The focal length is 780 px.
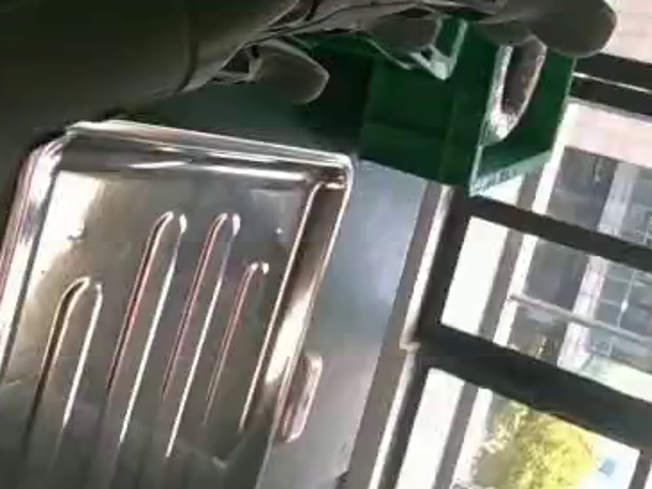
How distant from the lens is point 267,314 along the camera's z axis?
0.477m

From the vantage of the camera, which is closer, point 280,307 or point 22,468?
point 22,468

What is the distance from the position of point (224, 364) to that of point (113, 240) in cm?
14.5

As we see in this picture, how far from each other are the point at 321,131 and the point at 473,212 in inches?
97.92

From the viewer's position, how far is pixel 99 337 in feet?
1.153

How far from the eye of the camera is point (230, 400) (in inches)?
18.85

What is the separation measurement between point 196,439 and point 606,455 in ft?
8.399

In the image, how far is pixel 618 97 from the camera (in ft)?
9.213

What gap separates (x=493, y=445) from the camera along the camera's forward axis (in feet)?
9.625

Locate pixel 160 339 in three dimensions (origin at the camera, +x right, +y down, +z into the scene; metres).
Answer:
(-0.080, 0.046, 0.393)

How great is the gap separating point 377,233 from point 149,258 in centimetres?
42.2

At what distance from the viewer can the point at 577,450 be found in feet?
9.051

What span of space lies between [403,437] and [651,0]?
6.393 feet

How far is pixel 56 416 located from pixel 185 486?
144 millimetres

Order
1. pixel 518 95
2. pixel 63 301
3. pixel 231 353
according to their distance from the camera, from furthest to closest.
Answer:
pixel 518 95
pixel 231 353
pixel 63 301

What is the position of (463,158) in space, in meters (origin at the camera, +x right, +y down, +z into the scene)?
(0.112, -0.070, 0.622)

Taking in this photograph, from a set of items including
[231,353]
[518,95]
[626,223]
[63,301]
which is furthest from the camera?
[626,223]

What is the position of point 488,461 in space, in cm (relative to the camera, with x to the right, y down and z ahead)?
(61.4, 81.1, 293.9)

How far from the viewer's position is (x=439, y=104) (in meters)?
0.625

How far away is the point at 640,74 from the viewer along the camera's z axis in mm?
2760

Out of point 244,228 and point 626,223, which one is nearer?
point 244,228

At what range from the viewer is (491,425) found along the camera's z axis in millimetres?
2943

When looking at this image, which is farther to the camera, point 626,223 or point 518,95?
point 626,223
